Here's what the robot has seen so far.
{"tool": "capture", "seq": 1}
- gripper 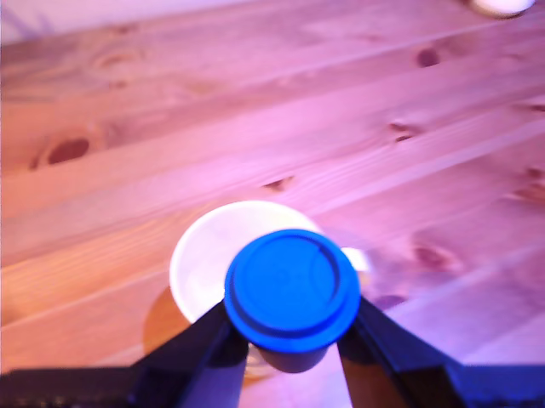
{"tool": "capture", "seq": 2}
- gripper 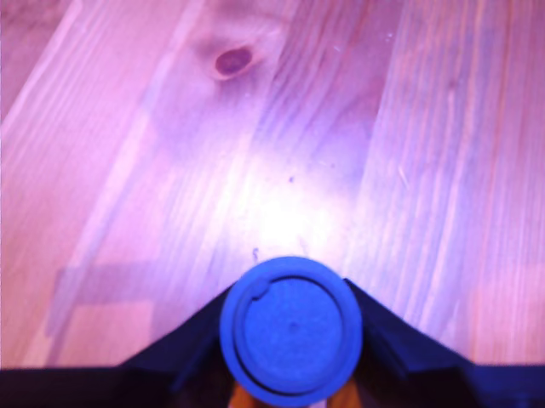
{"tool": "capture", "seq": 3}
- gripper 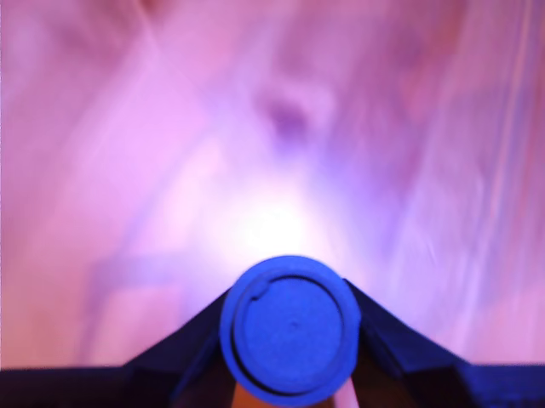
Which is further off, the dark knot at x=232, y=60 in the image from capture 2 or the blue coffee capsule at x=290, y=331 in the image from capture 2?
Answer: the dark knot
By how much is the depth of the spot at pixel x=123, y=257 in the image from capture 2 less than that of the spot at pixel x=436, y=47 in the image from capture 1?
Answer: 34.3 cm
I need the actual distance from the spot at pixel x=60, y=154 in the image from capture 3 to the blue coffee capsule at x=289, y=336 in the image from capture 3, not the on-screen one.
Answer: 12.7 cm
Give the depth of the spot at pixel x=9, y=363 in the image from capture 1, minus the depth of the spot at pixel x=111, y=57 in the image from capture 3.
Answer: 6.4 cm
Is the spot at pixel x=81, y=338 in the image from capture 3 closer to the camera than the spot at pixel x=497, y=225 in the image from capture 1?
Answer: yes
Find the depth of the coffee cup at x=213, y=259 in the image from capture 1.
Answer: 23.9 cm
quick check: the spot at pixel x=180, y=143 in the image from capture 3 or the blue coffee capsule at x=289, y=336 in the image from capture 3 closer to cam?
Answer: the blue coffee capsule at x=289, y=336 in the image from capture 3
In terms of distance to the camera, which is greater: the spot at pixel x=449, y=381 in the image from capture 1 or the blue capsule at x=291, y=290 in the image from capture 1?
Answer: the blue capsule at x=291, y=290 in the image from capture 1
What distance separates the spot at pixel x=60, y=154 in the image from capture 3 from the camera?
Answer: 15.9 cm
